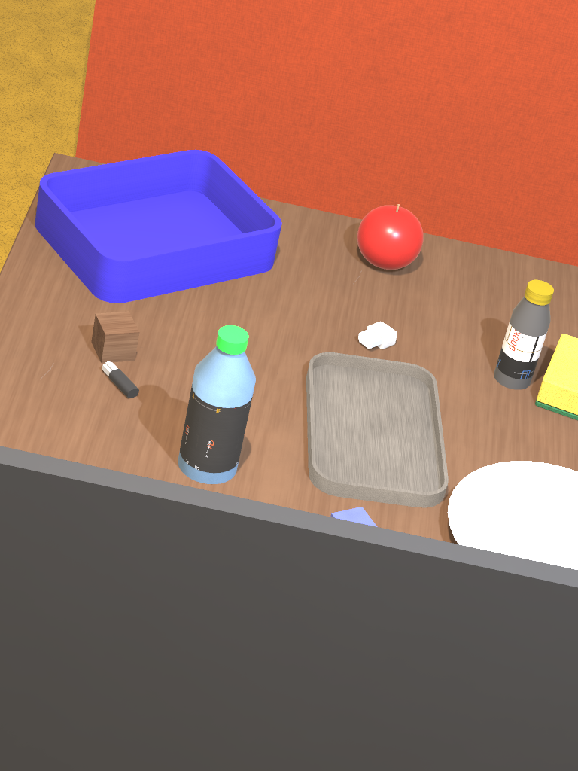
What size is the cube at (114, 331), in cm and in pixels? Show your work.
Physical size ≈ 5.3 cm
Edges: (113, 313), (116, 361)
Size in pixels = √((116 − 113)² + (361 − 313)²) = 48 px
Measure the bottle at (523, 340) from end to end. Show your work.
Physical size ≈ 13.1 cm
Edges: (509, 388), (542, 281)
Size in pixels = √((542 − 509)² + (388 − 281)²) = 112 px
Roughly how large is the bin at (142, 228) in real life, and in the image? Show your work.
Physical size ≈ 26.2 cm
Edges: (50, 244), (269, 207)
Size in pixels = √((269 − 50)² + (244 − 207)²) = 222 px
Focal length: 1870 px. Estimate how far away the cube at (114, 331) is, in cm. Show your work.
Depth = focal length × physical size / size in pixels = 1870 × 5.3 / 48 = 206.5 cm
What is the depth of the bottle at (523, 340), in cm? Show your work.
Depth = focal length × physical size / size in pixels = 1870 × 13.1 / 112 = 218.7 cm
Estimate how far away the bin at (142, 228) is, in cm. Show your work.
Depth = focal length × physical size / size in pixels = 1870 × 26.2 / 222 = 220.7 cm
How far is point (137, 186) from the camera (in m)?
2.27
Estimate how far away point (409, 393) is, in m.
2.06
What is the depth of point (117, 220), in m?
2.24
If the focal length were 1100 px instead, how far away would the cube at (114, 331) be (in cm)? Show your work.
Depth = focal length × physical size / size in pixels = 1100 × 5.3 / 48 = 121.5 cm
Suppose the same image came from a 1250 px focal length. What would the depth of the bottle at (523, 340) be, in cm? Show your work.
Depth = focal length × physical size / size in pixels = 1250 × 13.1 / 112 = 146.2 cm
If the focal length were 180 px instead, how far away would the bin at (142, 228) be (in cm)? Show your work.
Depth = focal length × physical size / size in pixels = 180 × 26.2 / 222 = 21.2 cm
